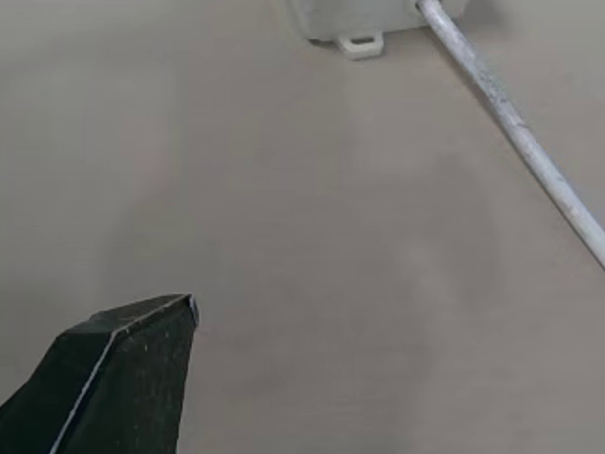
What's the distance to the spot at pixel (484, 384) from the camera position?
about 19.7 centimeters
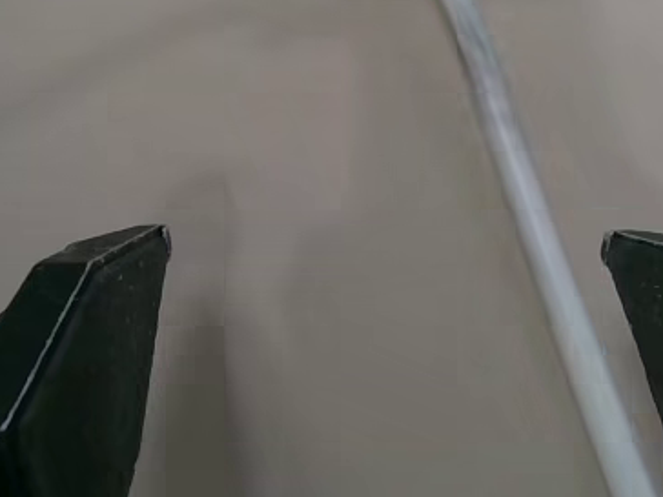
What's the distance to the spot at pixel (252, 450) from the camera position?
about 11.4 centimeters
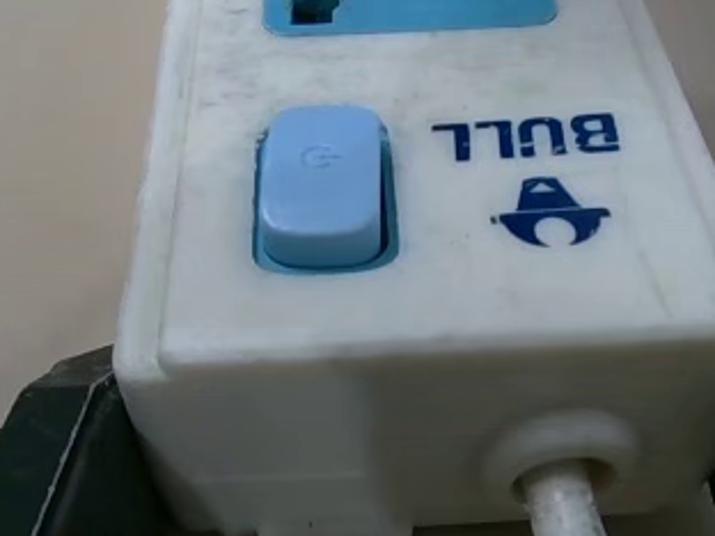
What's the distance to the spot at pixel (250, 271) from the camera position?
about 7.6 centimeters
